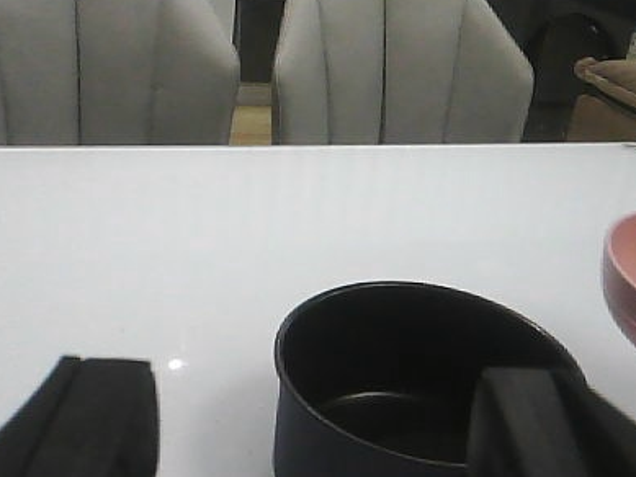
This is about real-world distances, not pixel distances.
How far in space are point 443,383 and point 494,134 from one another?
96.5cm

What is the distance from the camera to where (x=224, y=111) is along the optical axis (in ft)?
4.217

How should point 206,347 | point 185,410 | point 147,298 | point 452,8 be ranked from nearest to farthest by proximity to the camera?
1. point 185,410
2. point 206,347
3. point 147,298
4. point 452,8

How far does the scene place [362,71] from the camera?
55.54 inches

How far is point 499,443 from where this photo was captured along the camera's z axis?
102 millimetres

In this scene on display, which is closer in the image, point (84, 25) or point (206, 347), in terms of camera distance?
point (206, 347)

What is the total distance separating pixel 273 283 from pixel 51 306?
176mm

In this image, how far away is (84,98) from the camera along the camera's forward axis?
1.323 metres

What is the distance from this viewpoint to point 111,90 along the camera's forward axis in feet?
4.322

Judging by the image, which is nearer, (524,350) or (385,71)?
(524,350)

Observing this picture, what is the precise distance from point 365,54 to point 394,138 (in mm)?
161

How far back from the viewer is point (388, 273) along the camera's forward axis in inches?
27.81

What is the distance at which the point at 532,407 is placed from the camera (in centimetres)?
10.3

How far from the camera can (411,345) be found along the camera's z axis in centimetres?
51.9

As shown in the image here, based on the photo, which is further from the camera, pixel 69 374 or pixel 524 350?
pixel 524 350

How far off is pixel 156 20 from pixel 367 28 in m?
0.365

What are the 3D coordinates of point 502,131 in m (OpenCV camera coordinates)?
(0.326, -0.189, 1.410)

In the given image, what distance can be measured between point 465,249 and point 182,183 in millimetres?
298

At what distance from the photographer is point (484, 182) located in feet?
3.047

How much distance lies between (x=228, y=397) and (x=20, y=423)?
17.37 inches

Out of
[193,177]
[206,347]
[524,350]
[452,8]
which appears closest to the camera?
[524,350]

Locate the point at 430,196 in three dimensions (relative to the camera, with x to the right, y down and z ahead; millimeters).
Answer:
(123, -46, 873)

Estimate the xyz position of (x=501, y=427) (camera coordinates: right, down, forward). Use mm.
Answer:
(23, 24, 102)
